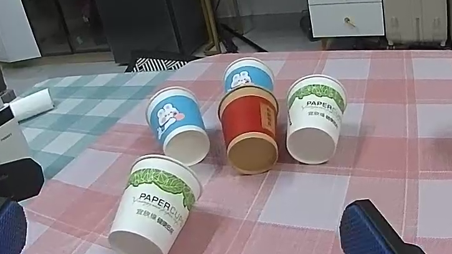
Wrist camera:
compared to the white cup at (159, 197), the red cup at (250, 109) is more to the right in this shot.
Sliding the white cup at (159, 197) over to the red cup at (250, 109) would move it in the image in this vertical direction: up.
